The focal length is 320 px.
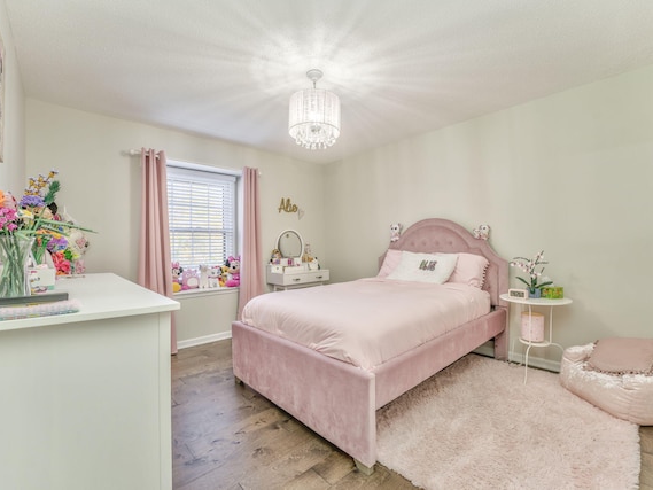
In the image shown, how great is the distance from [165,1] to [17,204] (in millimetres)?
1229

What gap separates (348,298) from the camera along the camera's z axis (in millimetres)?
2423

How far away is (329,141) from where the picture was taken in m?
2.44

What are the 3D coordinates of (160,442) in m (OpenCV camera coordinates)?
(-0.58, 0.68, 1.10)

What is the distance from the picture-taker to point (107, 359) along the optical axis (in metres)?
1.03

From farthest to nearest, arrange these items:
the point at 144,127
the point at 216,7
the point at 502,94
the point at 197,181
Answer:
the point at 197,181
the point at 144,127
the point at 502,94
the point at 216,7

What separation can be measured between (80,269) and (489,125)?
3.96 meters

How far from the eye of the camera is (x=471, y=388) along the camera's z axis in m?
2.44

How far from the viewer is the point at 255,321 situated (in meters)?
2.40

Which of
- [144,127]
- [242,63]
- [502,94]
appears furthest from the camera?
[144,127]

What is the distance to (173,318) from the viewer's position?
3.41 meters

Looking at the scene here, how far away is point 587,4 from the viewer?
5.60ft

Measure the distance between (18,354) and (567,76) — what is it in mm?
3541

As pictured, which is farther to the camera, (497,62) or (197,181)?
(197,181)

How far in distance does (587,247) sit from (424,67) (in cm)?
197

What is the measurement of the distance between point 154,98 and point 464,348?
10.7 ft

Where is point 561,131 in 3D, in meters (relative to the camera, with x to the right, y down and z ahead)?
(2.02, -0.98, 2.75)

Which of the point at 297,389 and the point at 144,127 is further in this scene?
the point at 144,127

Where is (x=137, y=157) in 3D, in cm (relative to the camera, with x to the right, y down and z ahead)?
(-196, -90, 327)

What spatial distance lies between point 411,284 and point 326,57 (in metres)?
2.11

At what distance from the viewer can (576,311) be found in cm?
268

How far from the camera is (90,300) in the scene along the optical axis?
4.01 feet

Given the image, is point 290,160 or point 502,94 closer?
point 502,94
